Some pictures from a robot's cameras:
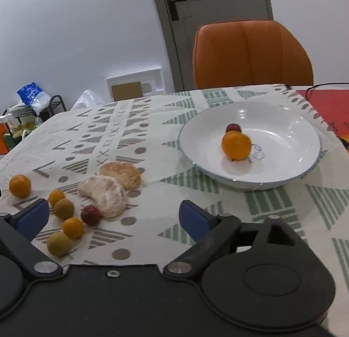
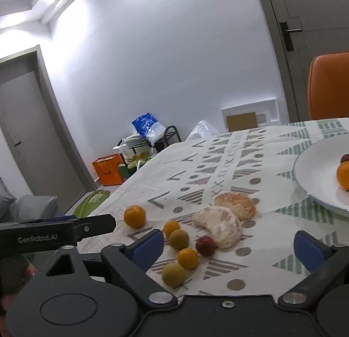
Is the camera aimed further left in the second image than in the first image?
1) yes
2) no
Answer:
1
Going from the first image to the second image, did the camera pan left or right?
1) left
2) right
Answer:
1
